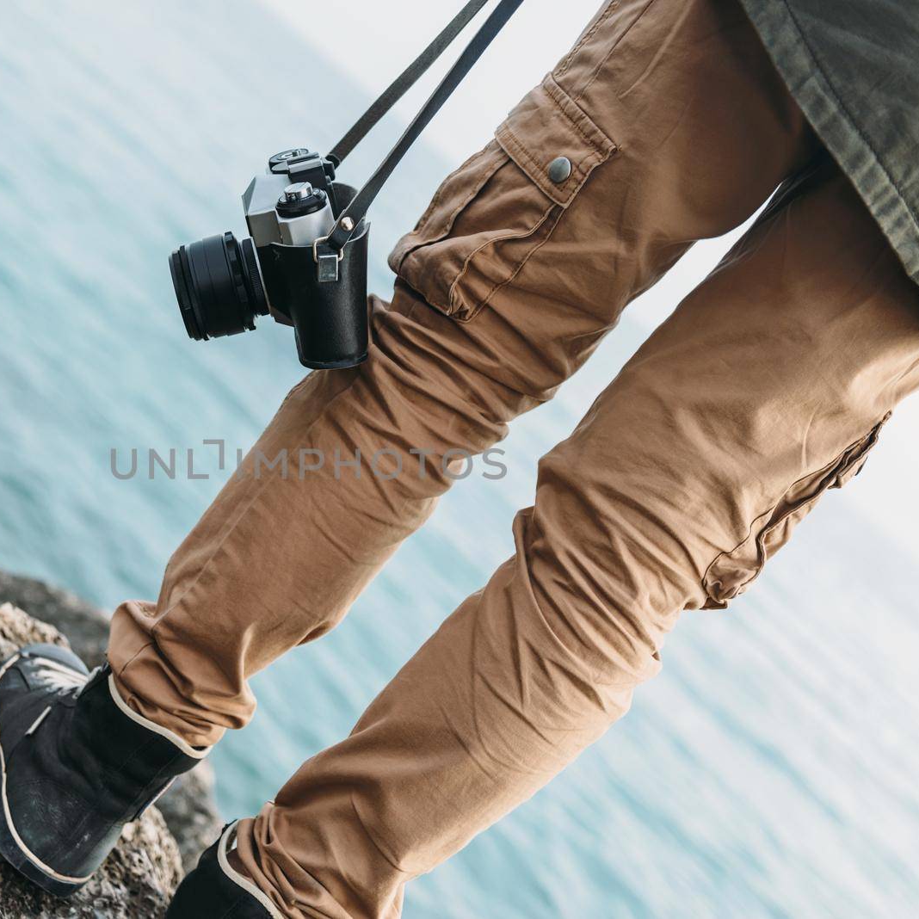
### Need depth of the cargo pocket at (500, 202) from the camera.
1030 mm.

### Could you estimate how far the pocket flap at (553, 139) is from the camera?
It's about 1016 mm away.

